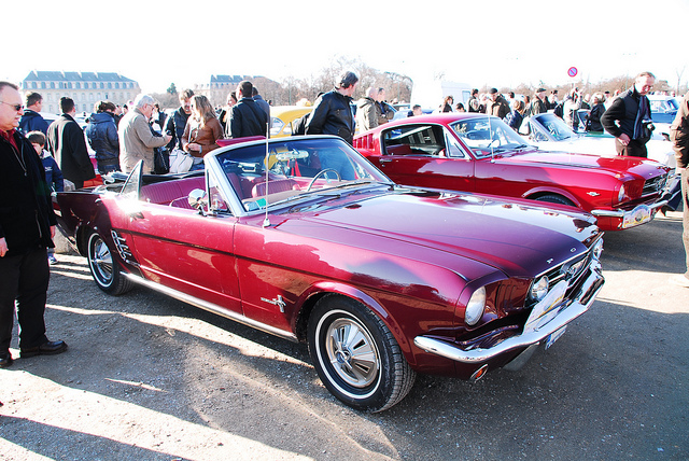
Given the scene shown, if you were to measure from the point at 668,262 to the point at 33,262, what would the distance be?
607 centimetres

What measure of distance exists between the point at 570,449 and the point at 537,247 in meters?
1.04

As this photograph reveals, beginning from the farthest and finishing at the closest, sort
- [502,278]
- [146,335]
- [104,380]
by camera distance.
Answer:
[146,335] → [104,380] → [502,278]

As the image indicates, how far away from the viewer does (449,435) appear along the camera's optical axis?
8.23ft

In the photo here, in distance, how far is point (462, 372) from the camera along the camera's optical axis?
7.48 feet

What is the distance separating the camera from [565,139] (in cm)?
798

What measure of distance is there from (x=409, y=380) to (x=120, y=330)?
2711mm

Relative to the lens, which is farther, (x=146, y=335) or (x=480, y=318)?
(x=146, y=335)

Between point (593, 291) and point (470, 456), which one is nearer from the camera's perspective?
point (470, 456)

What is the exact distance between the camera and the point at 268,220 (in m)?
3.02

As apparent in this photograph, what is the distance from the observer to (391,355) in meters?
2.44

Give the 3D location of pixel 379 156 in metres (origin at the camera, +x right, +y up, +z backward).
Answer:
(0.50, 1.05, -6.61)

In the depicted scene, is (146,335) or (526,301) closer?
(526,301)

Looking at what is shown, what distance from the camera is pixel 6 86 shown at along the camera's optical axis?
10.5 ft

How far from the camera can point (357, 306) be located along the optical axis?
8.24 feet

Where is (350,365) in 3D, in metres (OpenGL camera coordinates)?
(0.03, -0.79, -2.72)

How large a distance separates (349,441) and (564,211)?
7.06ft

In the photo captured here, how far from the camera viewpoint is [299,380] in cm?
309

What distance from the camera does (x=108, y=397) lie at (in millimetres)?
2998

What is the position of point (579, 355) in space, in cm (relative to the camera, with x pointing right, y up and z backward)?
(165, -88, -325)

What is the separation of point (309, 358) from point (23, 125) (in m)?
6.27

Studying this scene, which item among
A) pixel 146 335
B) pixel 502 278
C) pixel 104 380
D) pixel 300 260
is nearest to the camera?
pixel 502 278

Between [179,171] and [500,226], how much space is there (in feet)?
13.0
